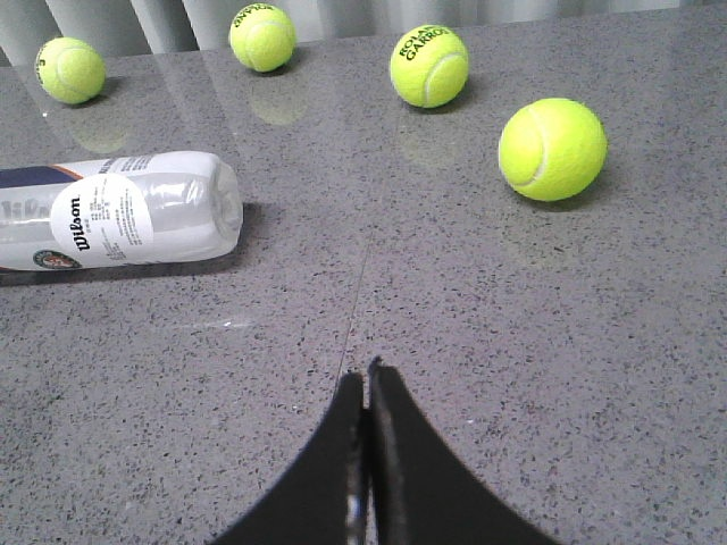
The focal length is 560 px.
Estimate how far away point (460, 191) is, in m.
0.411
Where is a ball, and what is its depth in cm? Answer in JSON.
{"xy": [553, 144], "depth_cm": 34.7}
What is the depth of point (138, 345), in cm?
35.1
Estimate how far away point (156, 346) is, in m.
0.348
